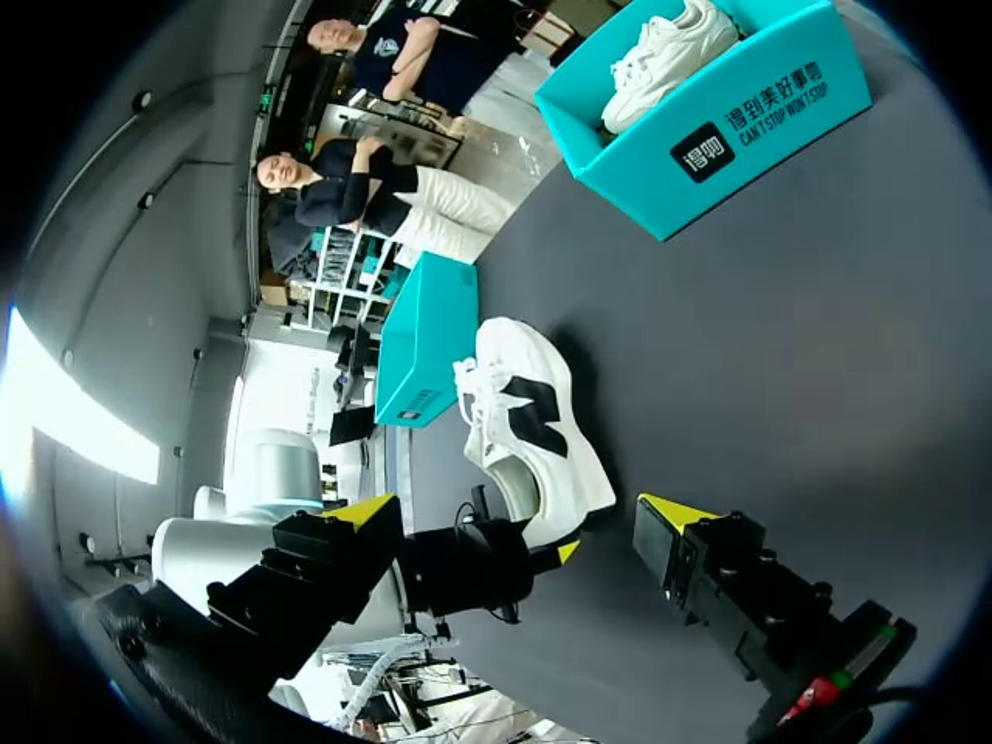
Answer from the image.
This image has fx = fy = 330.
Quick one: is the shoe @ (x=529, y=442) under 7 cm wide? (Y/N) N
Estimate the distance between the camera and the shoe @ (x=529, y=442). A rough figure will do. 32 cm
